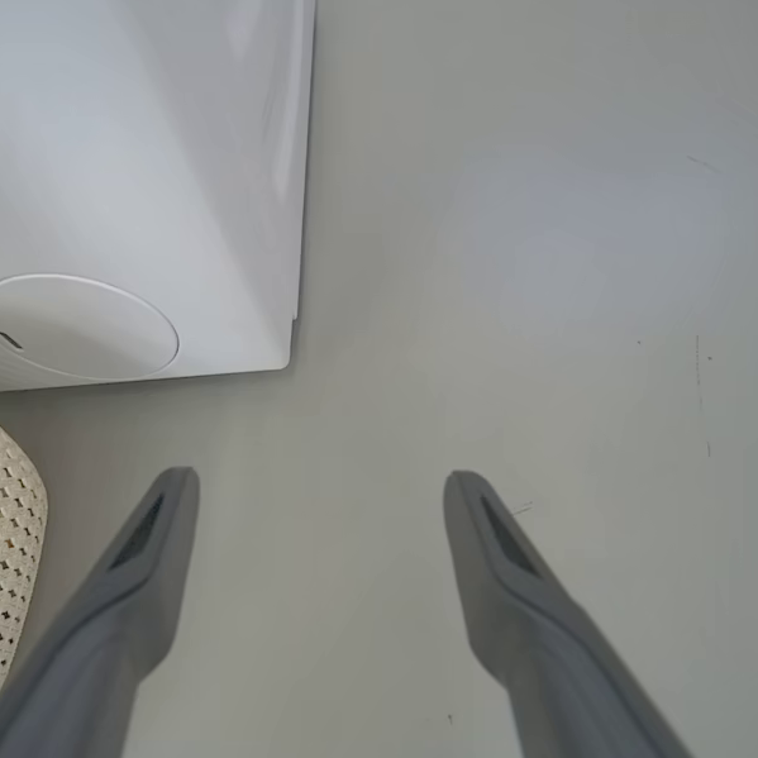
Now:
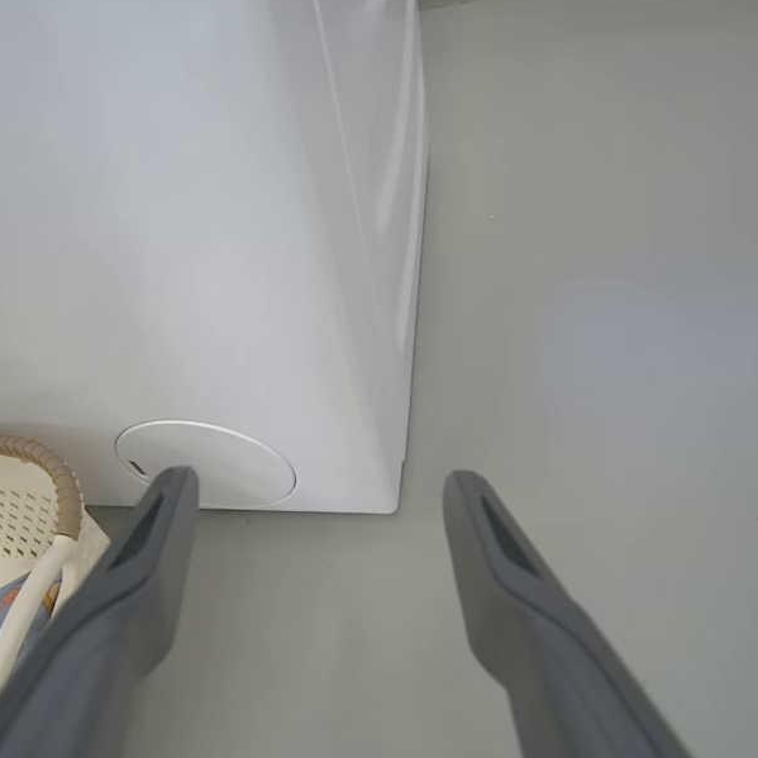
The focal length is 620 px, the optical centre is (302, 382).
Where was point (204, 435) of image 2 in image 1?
[77, 294]
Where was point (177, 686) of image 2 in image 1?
[81, 558]
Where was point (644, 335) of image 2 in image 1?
[534, 177]
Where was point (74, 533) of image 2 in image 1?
out of view
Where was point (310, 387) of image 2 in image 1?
[168, 219]
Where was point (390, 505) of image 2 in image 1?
[281, 360]
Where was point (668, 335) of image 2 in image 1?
[557, 176]
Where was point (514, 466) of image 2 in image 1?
[407, 314]
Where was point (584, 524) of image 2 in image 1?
[473, 363]
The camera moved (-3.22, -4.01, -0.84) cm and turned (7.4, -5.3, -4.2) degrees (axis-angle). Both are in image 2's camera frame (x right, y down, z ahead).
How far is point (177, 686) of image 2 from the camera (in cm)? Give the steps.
Same point in image 1: (81, 558)
Lens distortion: small
Corrected for the turn = (81, 558) rotated by (-7.4, 5.3, 4.2) degrees = (120, 626)
Disparity in y = 626 - 686 = -60 px
Pixels from centre = 626 - 382 = 244 px
Depth = (focal length × move down - pixels from centre × move ahead) / disparity = (620 × (-4.01) - 244 × (-0.84)) / (-60) = (-2486.2 - (-204.96)) / (-60) = -2281.24 / (-60) = 38.0 cm
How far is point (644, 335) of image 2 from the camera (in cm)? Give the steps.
Same point in image 1: (534, 177)
Lens distortion: small
Corrected for the turn = (534, 177) rotated by (-7.4, 5.3, 4.2) degrees = (605, 276)
Disparity in y = 276 - 335 = -59 px
Pixels from centre = 276 - 382 = -106 px
Depth = (focal length × move down - pixels from centre × move ahead) / disparity = (620 × (-4.01) - (-106) × (-0.84)) / (-59) = (-2486.2 - 89.04) / (-59) = -2575.24 / (-59) = 43.6 cm
